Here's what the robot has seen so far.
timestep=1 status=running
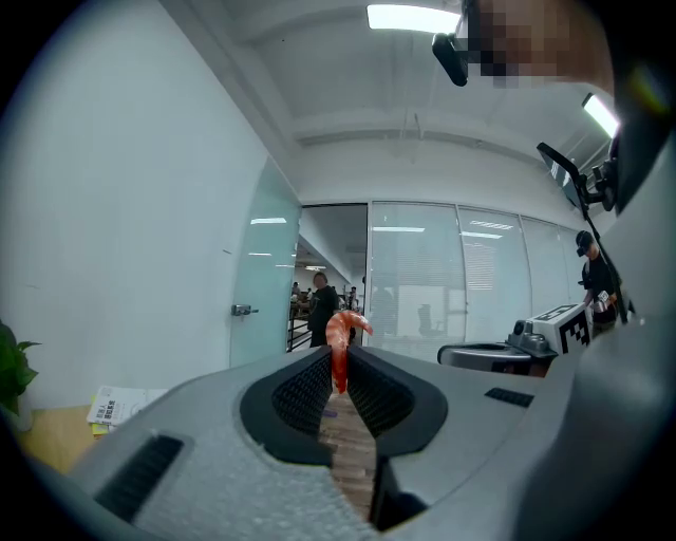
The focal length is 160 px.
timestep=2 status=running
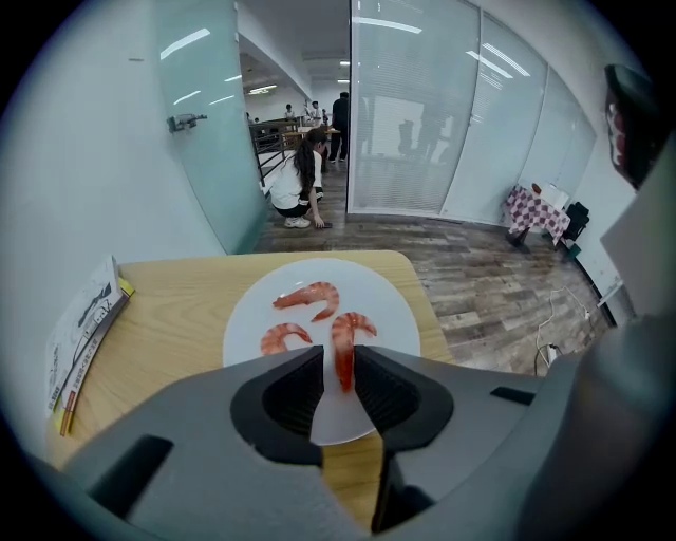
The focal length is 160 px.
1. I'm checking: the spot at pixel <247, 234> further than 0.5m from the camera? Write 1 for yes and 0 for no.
1
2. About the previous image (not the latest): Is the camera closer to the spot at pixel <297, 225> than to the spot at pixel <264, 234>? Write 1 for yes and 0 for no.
0
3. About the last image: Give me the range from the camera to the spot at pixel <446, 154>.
about 1.17m
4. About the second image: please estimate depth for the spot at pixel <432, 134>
about 1.06m
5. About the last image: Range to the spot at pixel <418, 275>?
about 1.10m
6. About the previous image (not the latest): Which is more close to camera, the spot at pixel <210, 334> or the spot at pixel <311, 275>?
the spot at pixel <210, 334>
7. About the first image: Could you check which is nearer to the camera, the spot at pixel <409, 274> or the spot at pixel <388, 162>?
the spot at pixel <409, 274>
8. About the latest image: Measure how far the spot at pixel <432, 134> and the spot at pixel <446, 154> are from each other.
about 0.25m
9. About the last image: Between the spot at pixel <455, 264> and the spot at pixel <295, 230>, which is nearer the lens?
the spot at pixel <455, 264>
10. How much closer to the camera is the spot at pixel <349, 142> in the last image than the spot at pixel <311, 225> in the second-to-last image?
1.71m
